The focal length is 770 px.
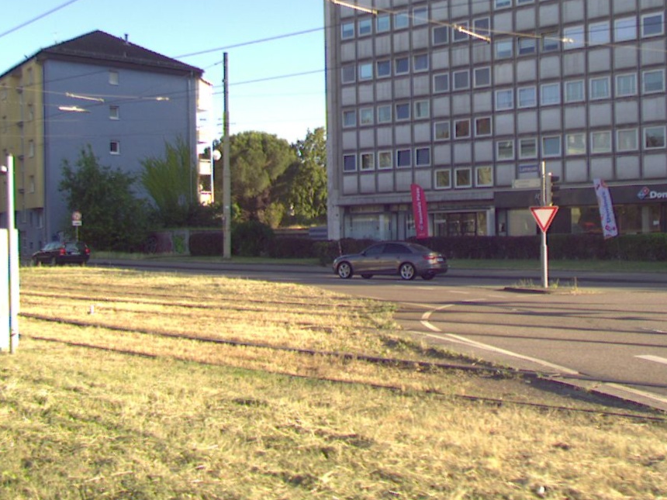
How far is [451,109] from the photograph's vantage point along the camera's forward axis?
47.0 metres

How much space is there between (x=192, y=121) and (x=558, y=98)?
1414 inches

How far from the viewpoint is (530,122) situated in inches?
1723

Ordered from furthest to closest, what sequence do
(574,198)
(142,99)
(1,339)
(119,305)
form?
(142,99), (574,198), (119,305), (1,339)

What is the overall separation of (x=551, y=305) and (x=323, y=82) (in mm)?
38734

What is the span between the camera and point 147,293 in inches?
953

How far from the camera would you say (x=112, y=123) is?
6440 centimetres

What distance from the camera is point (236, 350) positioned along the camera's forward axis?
11338 mm

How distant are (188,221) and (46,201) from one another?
1136 cm

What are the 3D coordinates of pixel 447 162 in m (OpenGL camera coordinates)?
(7.04, 5.27, -47.30)

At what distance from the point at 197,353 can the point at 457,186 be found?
4061 cm

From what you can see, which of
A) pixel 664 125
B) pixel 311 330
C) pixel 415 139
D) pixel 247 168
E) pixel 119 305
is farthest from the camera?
pixel 247 168

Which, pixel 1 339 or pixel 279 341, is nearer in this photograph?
pixel 1 339

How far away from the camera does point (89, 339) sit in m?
13.2

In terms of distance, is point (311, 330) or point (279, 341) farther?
point (311, 330)

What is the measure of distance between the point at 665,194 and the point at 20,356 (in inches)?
1416

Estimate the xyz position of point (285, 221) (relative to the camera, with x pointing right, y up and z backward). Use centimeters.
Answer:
(-420, 253, -7027)

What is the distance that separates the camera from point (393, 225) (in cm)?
5144

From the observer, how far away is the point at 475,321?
14386 mm

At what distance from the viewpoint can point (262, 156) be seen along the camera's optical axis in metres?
71.5

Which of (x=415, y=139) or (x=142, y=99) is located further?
(x=142, y=99)

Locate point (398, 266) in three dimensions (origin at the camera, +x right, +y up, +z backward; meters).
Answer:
(2.46, -0.59, -28.89)

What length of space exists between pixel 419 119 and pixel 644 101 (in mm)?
14265
